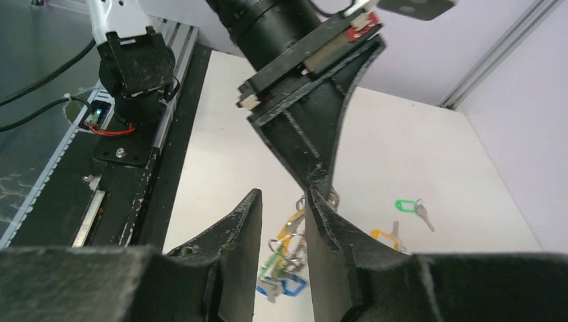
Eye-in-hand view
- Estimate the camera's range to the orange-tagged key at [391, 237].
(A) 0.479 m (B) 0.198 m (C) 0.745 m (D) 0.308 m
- A
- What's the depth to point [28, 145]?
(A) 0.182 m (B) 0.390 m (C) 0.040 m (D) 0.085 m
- B
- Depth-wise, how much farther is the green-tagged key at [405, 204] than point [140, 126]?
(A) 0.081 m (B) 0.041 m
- A
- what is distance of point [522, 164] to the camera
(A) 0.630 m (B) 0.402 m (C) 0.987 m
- A
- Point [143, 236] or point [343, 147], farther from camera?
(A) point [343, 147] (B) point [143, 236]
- A
